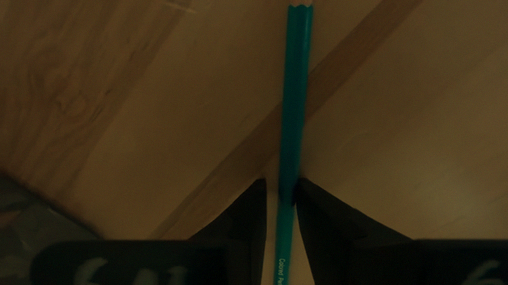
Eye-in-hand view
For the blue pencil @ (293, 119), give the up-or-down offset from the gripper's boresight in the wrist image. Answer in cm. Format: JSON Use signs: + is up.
{"up_cm": 3.5}

